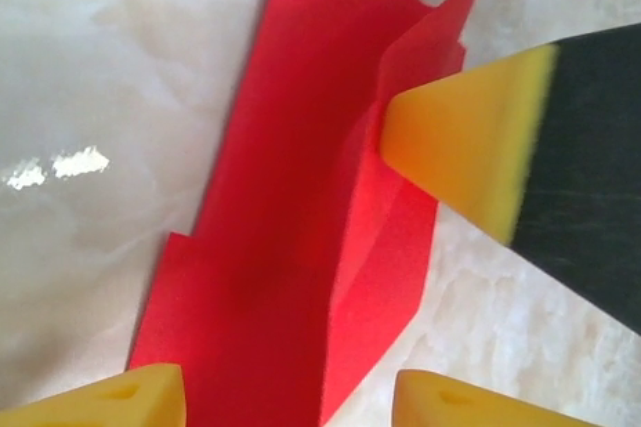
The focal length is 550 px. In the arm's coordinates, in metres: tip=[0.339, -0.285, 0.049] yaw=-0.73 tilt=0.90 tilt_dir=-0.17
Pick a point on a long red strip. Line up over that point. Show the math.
Long red strip: pixel (296, 259)
Spot straight below the gripper: (179, 350)
Offset right in the picture ~ 0.027 m
Offset up in the picture ~ 0.018 m
Picture right, in the arm's axes = (cos(yaw), sin(yaw)) = (cos(-0.73), sin(-0.73)) = (0.745, -0.667)
Picture up, in the arm's axes = (-sin(yaw), cos(yaw)) = (0.667, 0.745)
Move = offset right * picture right + offset up * picture up = 0.027 * (0.745, -0.667) + 0.018 * (0.667, 0.745) = (0.032, -0.005) m
New position = tip + move = (0.339, -0.285) + (0.032, -0.005) = (0.371, -0.290) m
Length of the move = sqrt(0.032**2 + (-0.005)**2) = 0.032 m
Lined up already (within 0.02 m)? 0.032 >= 0.02, so no
